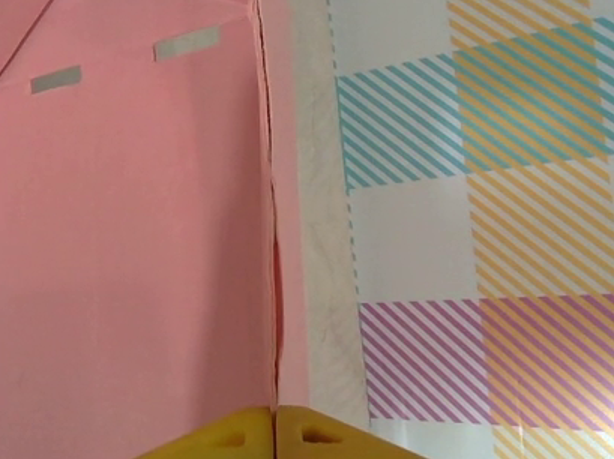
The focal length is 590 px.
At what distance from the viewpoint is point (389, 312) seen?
1.440 ft

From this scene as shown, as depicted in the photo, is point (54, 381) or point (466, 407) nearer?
point (54, 381)

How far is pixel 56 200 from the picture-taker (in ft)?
0.576

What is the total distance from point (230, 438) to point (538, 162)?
36.0 cm

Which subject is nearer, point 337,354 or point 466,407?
point 337,354

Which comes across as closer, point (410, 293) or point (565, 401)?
point (565, 401)

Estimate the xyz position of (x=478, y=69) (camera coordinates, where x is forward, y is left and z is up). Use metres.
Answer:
(0.409, -0.116, 0.109)

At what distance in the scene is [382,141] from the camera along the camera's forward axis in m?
0.438

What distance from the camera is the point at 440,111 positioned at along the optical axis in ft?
1.377

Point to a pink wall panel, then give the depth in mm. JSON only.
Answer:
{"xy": [122, 281], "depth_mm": 169}

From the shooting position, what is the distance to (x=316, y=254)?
370 mm

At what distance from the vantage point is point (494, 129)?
15.96 inches

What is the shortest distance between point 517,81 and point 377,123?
9.8 cm

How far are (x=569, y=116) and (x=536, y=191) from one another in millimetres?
51

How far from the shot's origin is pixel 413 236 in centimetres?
43.1

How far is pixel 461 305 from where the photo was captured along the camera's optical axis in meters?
0.418

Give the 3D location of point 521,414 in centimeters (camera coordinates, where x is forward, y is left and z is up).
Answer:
(40.4, -14.2, -12.3)

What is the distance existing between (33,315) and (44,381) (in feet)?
0.066
